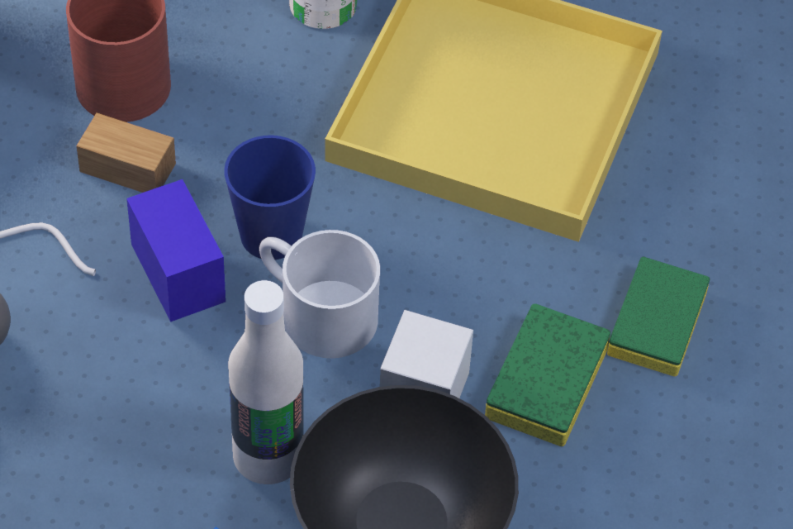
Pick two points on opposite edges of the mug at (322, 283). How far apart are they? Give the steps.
Physical size ≈ 11.1 cm
Edge pixels: (316, 232), (332, 358)
Size in pixels = √((332 - 316)² + (358 - 232)²) = 127 px
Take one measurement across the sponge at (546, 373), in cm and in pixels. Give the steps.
Physical size ≈ 7.7 cm
Edge pixels: (507, 356), (588, 392)
Size in pixels = √((588 - 507)² + (392 - 356)²) = 89 px
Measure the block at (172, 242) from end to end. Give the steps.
Physical size ≈ 11.6 cm
Edge pixels: (147, 191), (206, 308)
Size in pixels = √((206 - 147)² + (308 - 191)²) = 131 px
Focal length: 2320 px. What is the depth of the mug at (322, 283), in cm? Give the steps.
Depth = focal length × physical size / size in pixels = 2320 × 11.1 / 127 = 202.8 cm
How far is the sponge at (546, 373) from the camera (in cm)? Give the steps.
Depth = focal length × physical size / size in pixels = 2320 × 7.7 / 89 = 200.7 cm
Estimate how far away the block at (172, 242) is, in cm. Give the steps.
Depth = focal length × physical size / size in pixels = 2320 × 11.6 / 131 = 205.4 cm
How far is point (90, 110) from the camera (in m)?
2.181
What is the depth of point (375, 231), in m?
2.114
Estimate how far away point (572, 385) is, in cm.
198.6
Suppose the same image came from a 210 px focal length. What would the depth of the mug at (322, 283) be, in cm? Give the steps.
Depth = focal length × physical size / size in pixels = 210 × 11.1 / 127 = 18.4 cm
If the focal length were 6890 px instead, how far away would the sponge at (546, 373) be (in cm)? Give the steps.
Depth = focal length × physical size / size in pixels = 6890 × 7.7 / 89 = 596.1 cm
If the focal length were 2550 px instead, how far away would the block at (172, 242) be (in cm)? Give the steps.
Depth = focal length × physical size / size in pixels = 2550 × 11.6 / 131 = 225.8 cm
